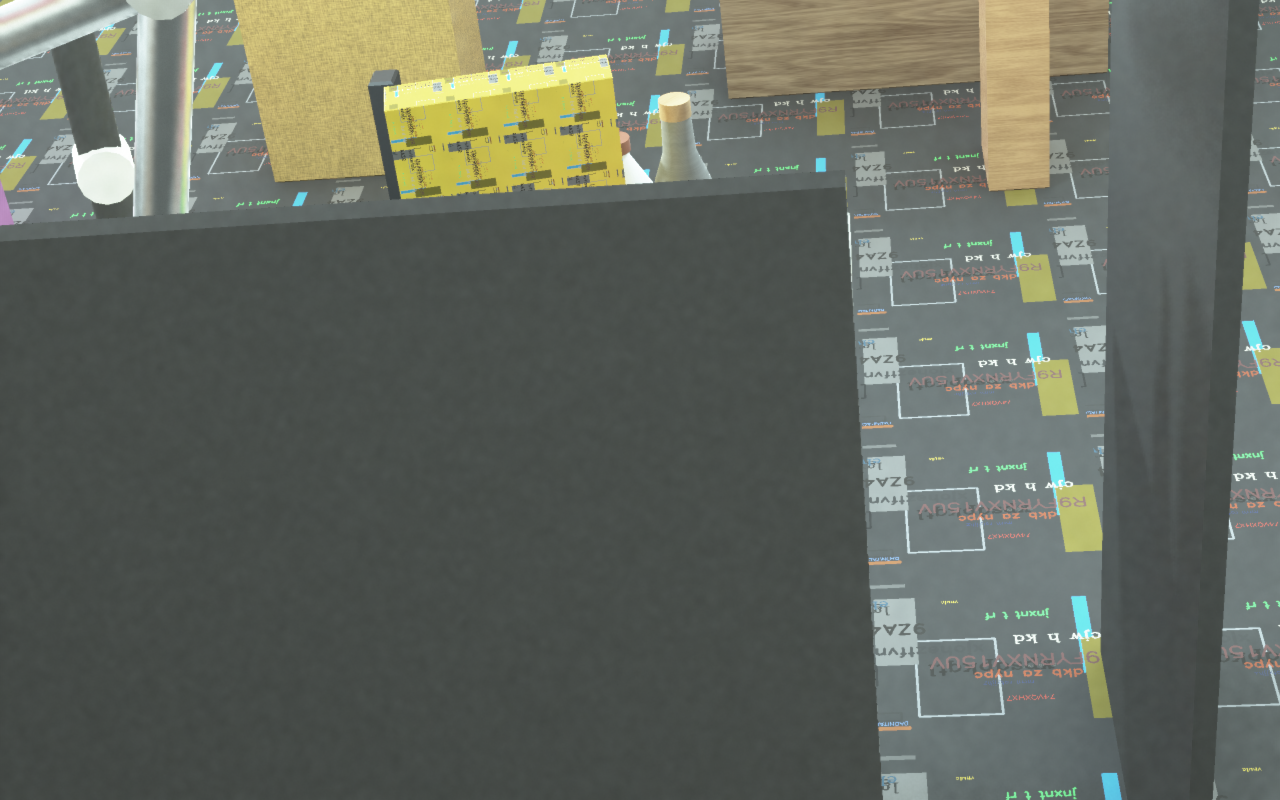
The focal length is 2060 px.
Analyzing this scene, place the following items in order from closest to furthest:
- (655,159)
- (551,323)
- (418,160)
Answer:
1. (551,323)
2. (418,160)
3. (655,159)

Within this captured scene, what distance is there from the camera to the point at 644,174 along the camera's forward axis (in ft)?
6.531

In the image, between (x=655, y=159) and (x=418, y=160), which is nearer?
(x=418, y=160)

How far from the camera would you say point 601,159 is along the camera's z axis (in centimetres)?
186.0

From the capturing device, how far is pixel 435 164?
6.052 ft

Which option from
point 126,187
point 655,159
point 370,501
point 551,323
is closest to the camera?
point 551,323

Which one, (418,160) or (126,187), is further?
(126,187)

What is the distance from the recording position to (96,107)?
1.953m

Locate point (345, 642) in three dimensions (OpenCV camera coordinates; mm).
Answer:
(-188, 154, 1309)

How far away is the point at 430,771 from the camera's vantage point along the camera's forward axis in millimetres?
1365

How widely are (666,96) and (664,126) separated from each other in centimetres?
2.8

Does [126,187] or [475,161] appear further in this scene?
[126,187]

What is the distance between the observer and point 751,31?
3.852 meters

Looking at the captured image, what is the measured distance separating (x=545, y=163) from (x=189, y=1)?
38.7 centimetres

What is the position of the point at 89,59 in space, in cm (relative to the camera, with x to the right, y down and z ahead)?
(-51.7, -32.0, 193.1)

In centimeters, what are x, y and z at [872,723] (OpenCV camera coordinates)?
(14.9, 20.7, 131.6)

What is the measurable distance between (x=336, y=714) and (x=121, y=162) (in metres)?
0.825

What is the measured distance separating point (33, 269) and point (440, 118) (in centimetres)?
69.4

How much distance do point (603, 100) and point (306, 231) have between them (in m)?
0.723

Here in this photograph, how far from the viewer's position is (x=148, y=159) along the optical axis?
168.4cm

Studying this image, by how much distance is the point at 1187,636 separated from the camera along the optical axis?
1.750m

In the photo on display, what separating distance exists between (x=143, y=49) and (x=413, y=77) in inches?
82.35

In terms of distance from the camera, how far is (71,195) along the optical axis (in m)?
3.894
